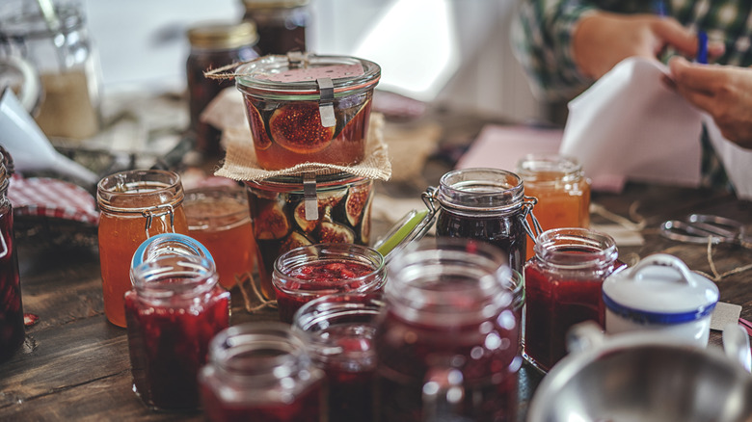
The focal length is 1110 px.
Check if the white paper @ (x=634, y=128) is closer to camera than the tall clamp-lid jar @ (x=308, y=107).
nope
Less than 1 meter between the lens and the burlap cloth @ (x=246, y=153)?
yep
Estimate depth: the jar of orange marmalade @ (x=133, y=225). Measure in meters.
0.796
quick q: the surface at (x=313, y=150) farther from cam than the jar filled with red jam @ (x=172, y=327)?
yep
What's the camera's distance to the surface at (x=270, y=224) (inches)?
32.6
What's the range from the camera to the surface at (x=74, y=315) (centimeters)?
83.8
